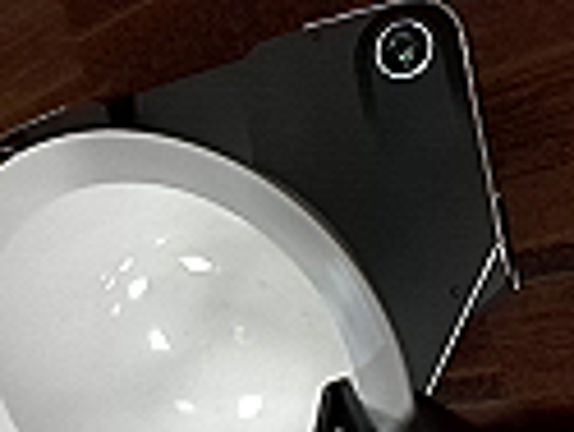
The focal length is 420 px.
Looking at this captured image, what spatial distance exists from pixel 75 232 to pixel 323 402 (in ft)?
0.349

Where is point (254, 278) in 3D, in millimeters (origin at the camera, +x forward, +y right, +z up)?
(147, -11, -22)

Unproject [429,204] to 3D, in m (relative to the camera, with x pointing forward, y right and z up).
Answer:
(0.381, 0.133, 0.011)

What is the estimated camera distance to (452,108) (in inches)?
14.50

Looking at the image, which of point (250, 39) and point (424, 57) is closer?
point (424, 57)

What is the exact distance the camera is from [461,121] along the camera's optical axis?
367 millimetres

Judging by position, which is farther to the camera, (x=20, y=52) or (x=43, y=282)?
(x=20, y=52)

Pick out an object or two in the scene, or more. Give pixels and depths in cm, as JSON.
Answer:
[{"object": "white bowl", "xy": [140, 310], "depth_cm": 16.3}]

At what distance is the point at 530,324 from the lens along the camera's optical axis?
2.038ft

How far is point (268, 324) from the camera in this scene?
0.487ft

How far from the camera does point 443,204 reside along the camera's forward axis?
0.377 m

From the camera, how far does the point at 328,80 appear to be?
40.9cm

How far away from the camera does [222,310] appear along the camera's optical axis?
154 mm

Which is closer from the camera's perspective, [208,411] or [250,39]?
[208,411]

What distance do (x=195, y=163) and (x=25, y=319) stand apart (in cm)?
9.4

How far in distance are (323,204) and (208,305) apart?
275 millimetres

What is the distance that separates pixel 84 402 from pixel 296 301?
0.092m

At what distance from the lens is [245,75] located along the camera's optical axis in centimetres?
44.8
